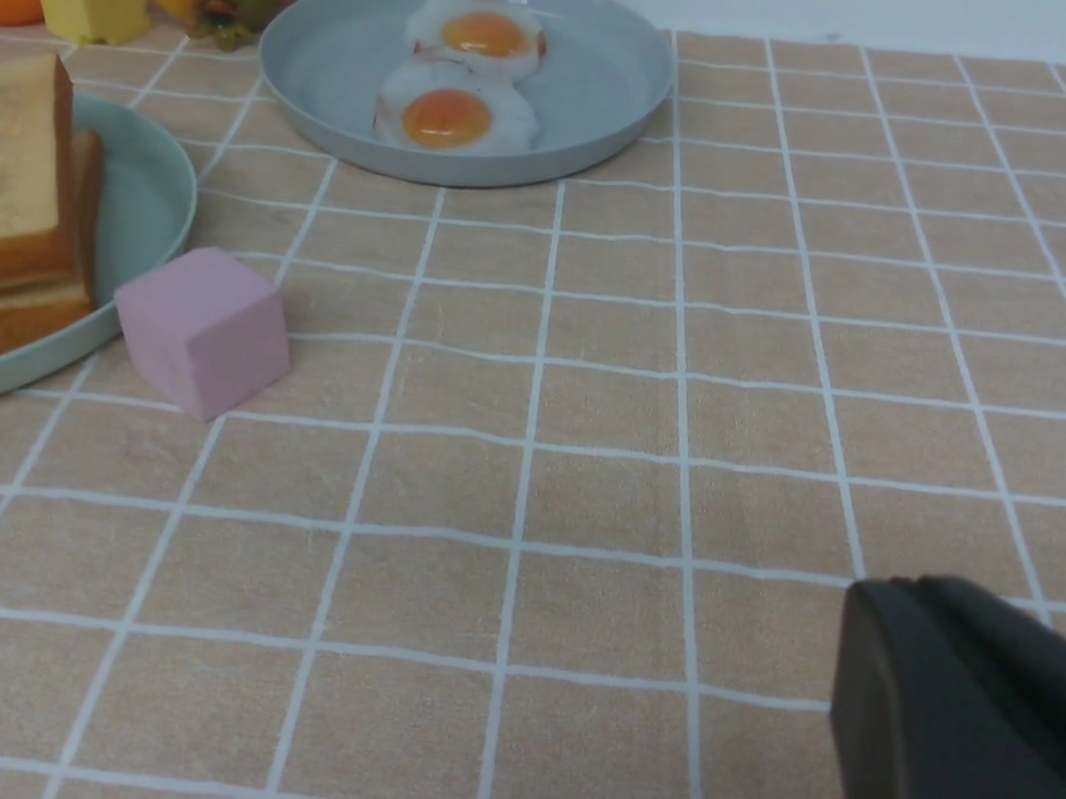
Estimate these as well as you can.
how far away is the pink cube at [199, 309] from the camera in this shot 12 in.
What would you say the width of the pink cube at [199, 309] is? 2 in.
